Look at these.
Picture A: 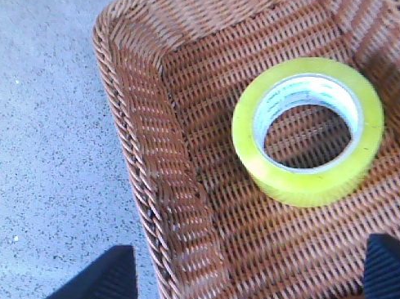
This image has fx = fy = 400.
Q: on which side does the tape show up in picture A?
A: right
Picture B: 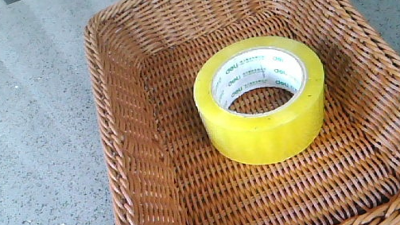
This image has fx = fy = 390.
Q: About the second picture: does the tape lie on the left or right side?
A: right
